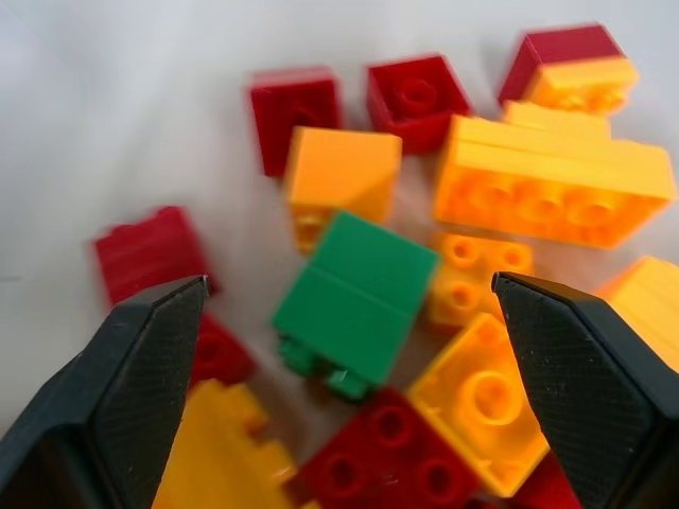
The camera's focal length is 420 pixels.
What's the distance from my viewpoint to the surface at (508, 93), in centimetres? Format: JSON
=> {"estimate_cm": 15.9}
Estimate how far the surface at (508, 93) lies from the surface at (367, 153) in the physical scene. (Unit: centimetres) Format: JSON
=> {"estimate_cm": 7.3}
Of the surface at (564, 32) and the surface at (367, 153), which is a longer way from the camera? Format: JSON
=> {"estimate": "surface at (564, 32)"}
Along the viewing direction, how far away is the surface at (498, 336), in centimetres? Format: JSON
=> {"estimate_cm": 11.0}
Which one's nearer, the surface at (126, 186) or the surface at (320, 243)? Format: JSON
=> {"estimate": "surface at (320, 243)"}
How far from the camera would you say the surface at (582, 167) is, in centimetres? Format: JSON
=> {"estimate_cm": 11.8}
